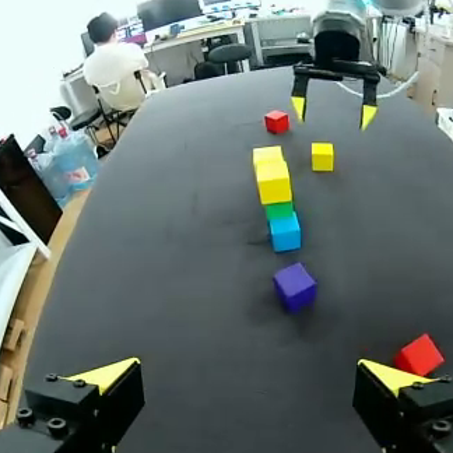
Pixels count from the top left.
**Question:** If the robot shifts sideways to the camera's right, does it go toward or away from the red cube at (x=418, y=358)?
**Answer:** Toward.

**Question:** In standard image coordinates, where y grows downward, which of the yellow cube at (x=271, y=174) or the red cube at (x=418, y=358) has the smaller y value?
**Answer:** The yellow cube.

**Question:** Trading the positions of the red cube at (x=418, y=358) and the blue cube at (x=284, y=228), which of them, the blue cube at (x=284, y=228) or the red cube at (x=418, y=358), moves to the right?
**Answer:** The blue cube.

